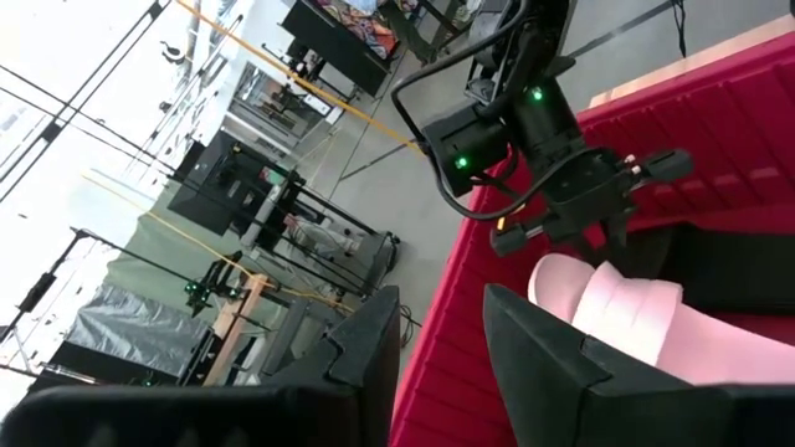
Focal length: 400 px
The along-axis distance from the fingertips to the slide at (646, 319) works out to 229 millimeters.
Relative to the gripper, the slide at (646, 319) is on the right.
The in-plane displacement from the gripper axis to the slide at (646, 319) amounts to 221 millimeters right and 155 millimeters down.
